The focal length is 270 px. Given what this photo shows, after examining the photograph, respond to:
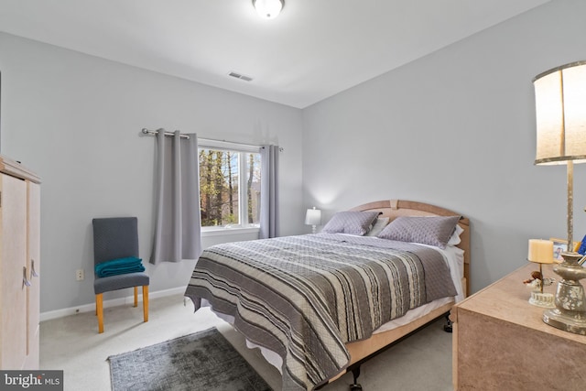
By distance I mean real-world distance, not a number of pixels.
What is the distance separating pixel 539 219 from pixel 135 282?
3.66 metres

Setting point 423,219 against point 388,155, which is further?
point 388,155

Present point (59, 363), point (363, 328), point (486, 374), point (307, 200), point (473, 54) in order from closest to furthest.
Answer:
point (486, 374) → point (363, 328) → point (59, 363) → point (473, 54) → point (307, 200)

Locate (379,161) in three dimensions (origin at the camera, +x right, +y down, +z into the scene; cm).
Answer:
(114, -45, 357)

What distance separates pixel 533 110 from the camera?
2.30 metres

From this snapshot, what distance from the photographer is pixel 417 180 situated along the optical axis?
10.4ft

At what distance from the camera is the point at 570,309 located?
0.88 meters

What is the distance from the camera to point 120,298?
10.1 feet

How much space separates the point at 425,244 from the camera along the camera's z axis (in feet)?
8.29

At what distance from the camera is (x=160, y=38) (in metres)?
2.67

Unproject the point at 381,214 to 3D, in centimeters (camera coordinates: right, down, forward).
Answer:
(113, 25, 344)

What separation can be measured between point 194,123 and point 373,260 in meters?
2.93

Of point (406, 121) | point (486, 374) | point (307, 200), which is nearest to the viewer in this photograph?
point (486, 374)

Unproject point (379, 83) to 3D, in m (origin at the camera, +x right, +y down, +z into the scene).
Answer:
(1.14, -1.47, 3.56)

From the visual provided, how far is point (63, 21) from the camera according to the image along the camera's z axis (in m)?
2.40

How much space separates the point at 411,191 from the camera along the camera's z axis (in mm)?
3215

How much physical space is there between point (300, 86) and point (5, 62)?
3137mm

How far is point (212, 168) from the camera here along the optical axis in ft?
12.9

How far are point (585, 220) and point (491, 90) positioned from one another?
4.38 ft

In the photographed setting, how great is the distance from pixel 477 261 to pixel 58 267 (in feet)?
13.9

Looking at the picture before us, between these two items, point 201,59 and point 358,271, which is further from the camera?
point 201,59

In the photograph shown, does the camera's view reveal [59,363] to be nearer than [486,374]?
No

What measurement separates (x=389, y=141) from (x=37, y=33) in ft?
12.7
